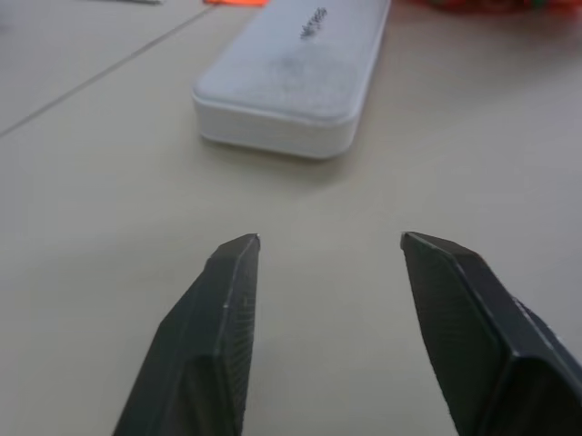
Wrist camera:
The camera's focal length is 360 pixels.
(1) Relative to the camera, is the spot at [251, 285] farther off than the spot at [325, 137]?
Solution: no
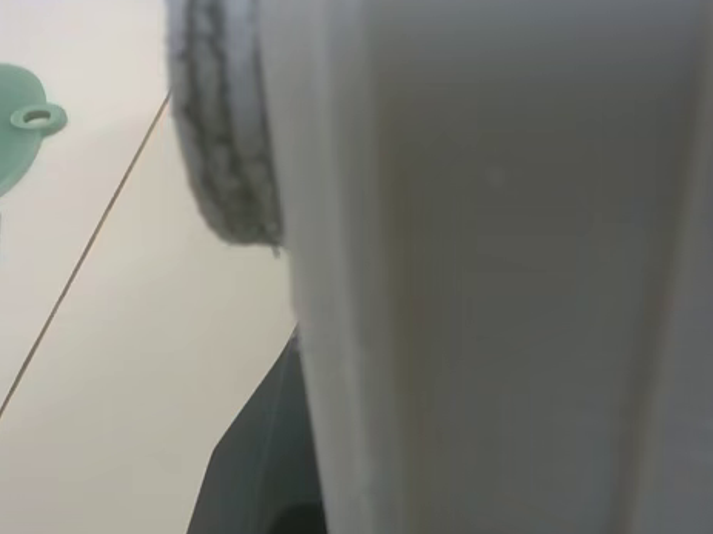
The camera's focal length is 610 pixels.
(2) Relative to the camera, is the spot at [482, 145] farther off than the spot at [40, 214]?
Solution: no
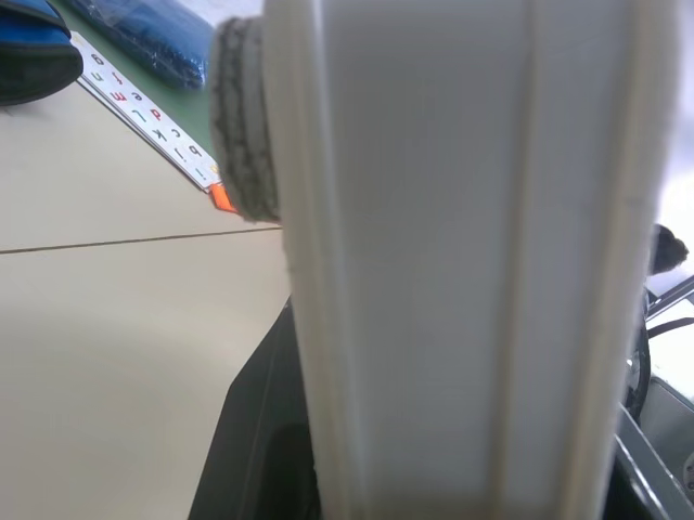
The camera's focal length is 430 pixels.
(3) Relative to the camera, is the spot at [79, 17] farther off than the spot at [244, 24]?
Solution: yes
